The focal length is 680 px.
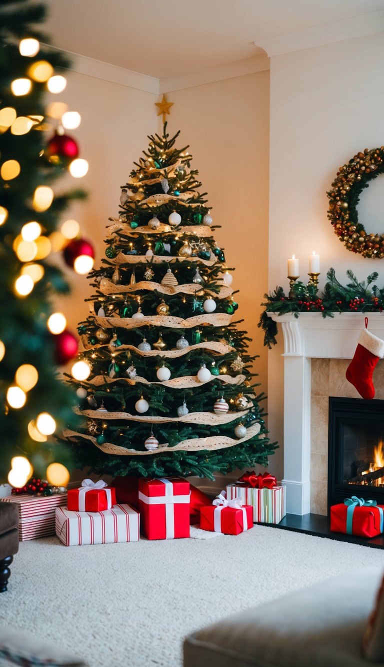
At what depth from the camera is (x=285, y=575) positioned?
336cm

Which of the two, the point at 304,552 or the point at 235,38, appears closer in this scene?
the point at 304,552

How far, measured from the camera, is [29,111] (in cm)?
176

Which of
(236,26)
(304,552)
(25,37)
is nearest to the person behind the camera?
(25,37)

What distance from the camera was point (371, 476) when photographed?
4387 millimetres

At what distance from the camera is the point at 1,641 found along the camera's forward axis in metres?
1.57

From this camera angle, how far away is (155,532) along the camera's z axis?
397cm

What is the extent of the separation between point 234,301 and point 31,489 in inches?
71.9

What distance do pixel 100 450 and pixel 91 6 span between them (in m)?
2.71

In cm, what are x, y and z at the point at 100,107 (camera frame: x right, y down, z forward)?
(-69, -170, 515)

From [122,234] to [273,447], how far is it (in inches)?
66.5

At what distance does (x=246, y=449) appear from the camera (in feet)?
14.4

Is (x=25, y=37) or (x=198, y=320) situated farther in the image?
(x=198, y=320)

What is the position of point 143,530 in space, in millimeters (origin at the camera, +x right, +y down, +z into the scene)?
(-288, 1175, 4078)

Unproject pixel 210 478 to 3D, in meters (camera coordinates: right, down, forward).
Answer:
(0.11, 0.86, 4.04)

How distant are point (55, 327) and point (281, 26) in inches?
136

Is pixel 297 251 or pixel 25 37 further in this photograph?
pixel 297 251

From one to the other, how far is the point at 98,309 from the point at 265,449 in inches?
55.7

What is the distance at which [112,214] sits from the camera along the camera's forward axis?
17.3 feet

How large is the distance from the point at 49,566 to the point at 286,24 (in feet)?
11.6

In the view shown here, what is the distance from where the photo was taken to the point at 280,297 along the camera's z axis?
4.45 m

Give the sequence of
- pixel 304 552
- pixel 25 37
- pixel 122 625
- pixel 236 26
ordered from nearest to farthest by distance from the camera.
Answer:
pixel 25 37 → pixel 122 625 → pixel 304 552 → pixel 236 26

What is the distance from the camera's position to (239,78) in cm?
511
